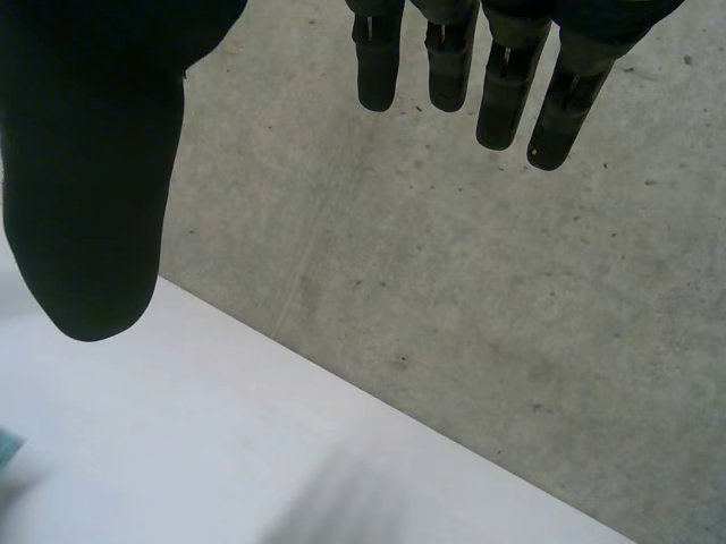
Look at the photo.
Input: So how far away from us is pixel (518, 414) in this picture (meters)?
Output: 0.65 m
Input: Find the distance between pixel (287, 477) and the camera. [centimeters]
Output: 49 cm
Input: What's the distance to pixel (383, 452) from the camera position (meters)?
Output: 0.59 m
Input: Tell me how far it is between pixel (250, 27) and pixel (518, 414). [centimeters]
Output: 73 cm
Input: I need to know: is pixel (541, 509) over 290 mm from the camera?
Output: Yes
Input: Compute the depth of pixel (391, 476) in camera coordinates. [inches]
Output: 22 in
